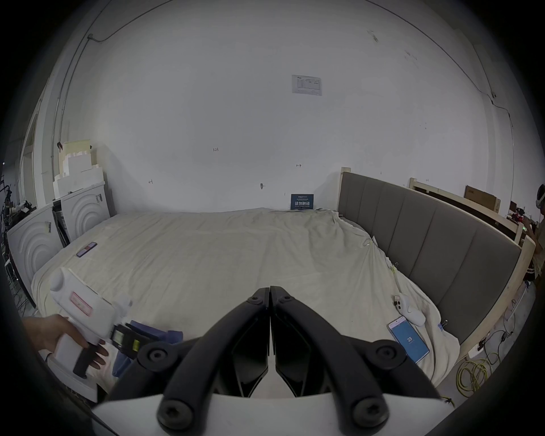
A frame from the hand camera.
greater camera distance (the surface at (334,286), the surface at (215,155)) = the surface at (215,155)
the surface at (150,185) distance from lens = 44.5 inches
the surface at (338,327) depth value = 13.0 inches
